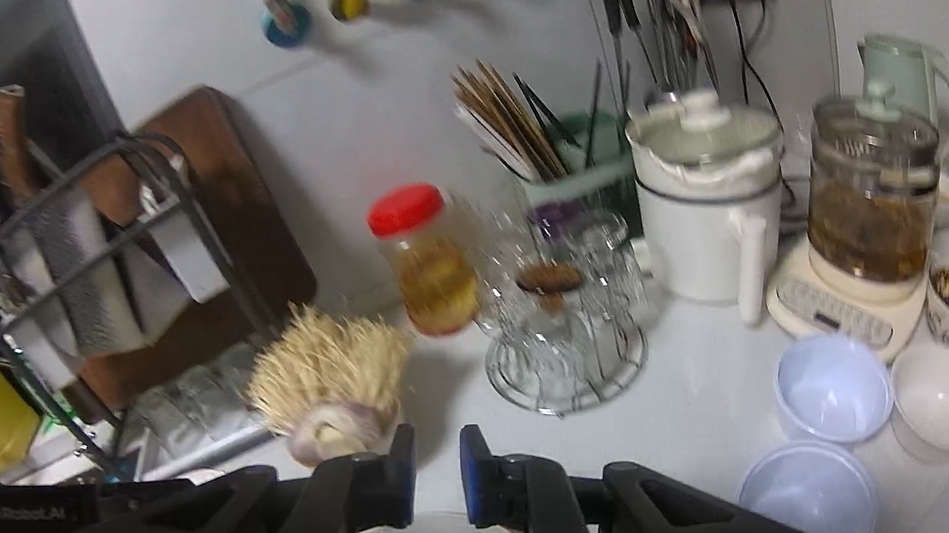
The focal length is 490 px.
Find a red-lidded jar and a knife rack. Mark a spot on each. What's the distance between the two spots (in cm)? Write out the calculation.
Red-lidded jar: pixel (408, 223), depth ≈ 52.8 cm
Knife rack: pixel (142, 155), depth ≈ 40.8 cm
Gap across the image ≈ 27.5 cm
Depth gap = 52.8 - 40.8 = 12.0 cm
Distance = √(gap across the image² + depth gap²) = √(27.5² + 12.0²) = 30.0 cm
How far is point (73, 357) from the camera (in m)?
0.433
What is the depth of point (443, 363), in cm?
55.6
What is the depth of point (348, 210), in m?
0.593
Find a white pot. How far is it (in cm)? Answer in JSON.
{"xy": [710, 217], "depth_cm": 40.4}
